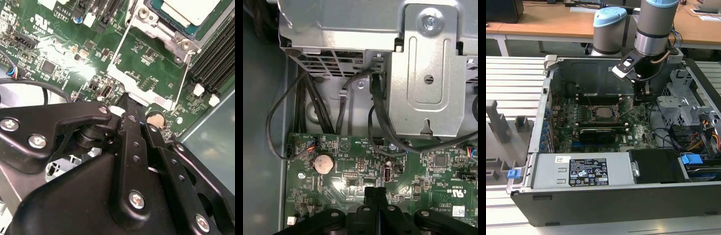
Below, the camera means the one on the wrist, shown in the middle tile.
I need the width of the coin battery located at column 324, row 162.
Approximately 2.2 cm.
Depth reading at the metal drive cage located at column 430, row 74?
About 12.3 cm.
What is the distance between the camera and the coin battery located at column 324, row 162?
Approximately 19.8 cm.
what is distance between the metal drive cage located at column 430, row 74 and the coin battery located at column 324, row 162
~13.3 cm
